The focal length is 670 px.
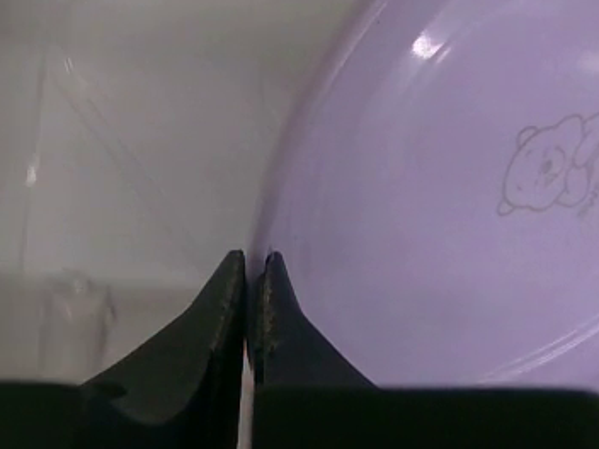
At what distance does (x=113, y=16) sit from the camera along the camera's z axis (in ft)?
1.084

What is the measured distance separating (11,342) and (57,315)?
0.025 meters

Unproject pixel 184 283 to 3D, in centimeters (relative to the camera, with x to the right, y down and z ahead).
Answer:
(-6.4, 3.2, 37.0)

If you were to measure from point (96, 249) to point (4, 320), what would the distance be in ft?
0.184

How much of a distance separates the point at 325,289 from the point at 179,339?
0.241 ft

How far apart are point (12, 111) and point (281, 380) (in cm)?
28.1

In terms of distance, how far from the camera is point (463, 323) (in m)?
0.200

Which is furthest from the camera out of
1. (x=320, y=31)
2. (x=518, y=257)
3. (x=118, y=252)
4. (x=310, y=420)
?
(x=320, y=31)

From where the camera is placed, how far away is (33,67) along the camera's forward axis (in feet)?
1.041

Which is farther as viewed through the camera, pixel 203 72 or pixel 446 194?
pixel 203 72

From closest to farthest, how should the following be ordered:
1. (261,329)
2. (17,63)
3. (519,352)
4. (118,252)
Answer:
(261,329)
(519,352)
(17,63)
(118,252)

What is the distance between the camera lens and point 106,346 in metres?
0.355

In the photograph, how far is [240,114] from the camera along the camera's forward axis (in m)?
0.368

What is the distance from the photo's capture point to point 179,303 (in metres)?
0.370

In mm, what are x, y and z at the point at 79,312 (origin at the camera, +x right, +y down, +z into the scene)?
(-114, 45, 345)

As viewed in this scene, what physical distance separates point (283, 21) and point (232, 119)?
6.3cm

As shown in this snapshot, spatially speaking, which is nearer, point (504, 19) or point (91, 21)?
point (504, 19)

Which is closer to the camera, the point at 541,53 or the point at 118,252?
the point at 541,53

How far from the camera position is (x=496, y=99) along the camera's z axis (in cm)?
15.8

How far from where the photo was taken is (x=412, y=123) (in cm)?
15.2

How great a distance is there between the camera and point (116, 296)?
13.95 inches

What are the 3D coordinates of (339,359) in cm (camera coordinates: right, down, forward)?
(0.5, 1.8, 8.9)
